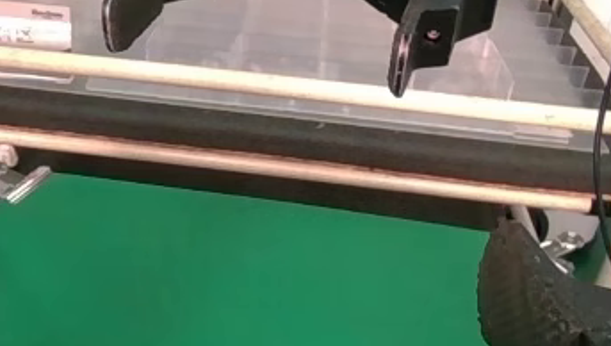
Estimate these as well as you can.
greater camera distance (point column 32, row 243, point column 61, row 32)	Point column 61, row 32.
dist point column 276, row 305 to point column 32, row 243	0.240 metres.
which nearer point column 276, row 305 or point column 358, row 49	Point column 276, row 305.
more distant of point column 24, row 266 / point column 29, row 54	Point column 29, row 54.
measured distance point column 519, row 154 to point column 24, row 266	0.621 metres.
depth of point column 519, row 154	1.008 metres.
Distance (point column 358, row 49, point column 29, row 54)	0.516 metres.
